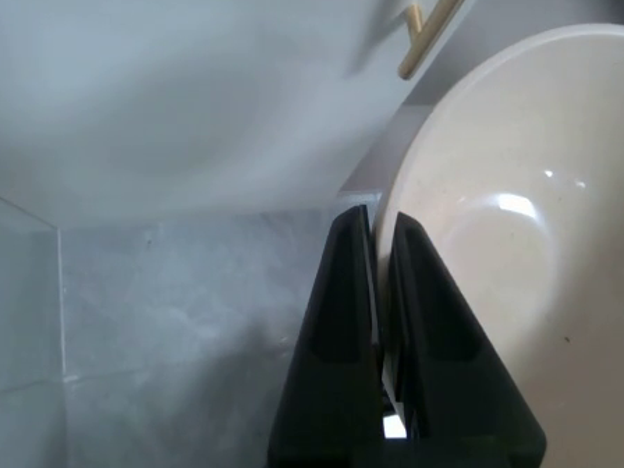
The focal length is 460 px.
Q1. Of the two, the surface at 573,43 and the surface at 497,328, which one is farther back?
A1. surface at 497,328

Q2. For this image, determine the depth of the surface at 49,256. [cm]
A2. 70.8

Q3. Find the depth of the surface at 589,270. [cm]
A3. 17.4

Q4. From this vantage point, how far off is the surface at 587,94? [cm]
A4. 14.5

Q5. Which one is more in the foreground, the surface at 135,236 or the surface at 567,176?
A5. surface at 567,176

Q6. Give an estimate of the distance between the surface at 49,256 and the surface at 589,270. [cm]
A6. 73.6

